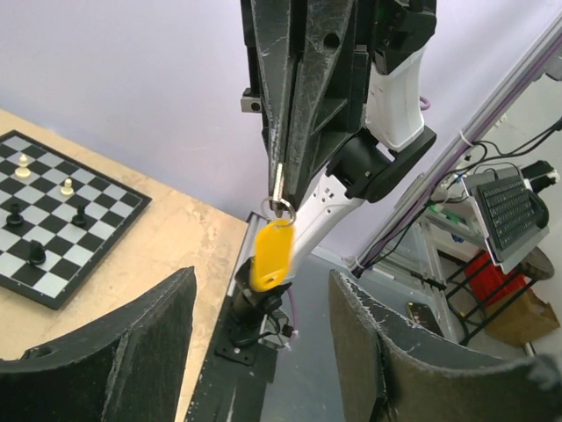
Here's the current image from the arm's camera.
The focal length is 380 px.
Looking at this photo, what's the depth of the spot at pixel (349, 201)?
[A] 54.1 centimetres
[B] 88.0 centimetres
[A]
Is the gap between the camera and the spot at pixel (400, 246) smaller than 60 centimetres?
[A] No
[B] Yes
[A]
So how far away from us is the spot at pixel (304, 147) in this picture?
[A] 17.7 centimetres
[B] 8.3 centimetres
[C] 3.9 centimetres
[A]
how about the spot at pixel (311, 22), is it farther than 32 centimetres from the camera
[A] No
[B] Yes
[A]
